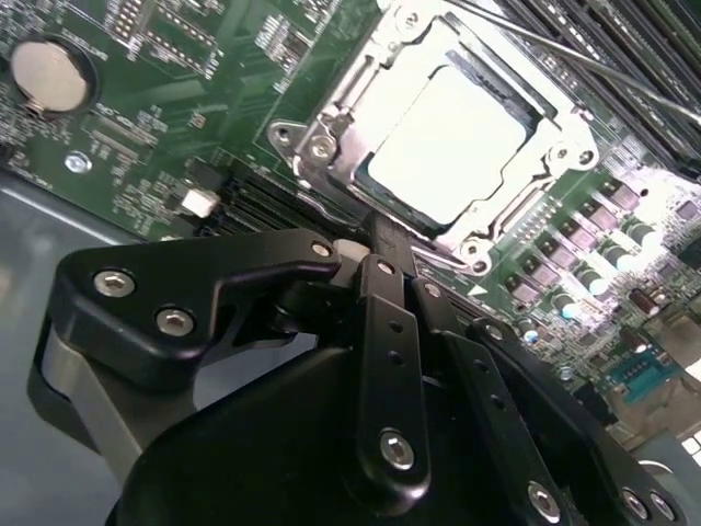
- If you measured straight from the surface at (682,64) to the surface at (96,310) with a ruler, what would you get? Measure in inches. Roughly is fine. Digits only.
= 7
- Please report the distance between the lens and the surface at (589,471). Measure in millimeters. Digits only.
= 82
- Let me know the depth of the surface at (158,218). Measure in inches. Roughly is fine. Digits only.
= 6
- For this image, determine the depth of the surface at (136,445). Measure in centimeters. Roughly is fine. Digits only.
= 6
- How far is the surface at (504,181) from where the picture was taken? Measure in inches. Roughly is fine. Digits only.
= 6
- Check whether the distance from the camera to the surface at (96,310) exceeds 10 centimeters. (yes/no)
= No.
